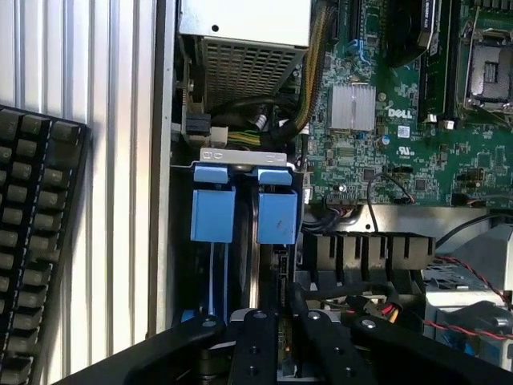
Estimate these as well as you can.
Tell me the width of the finned silver heatsink at 351,107 in the real world. Measure in cm. approximately 4.6 cm
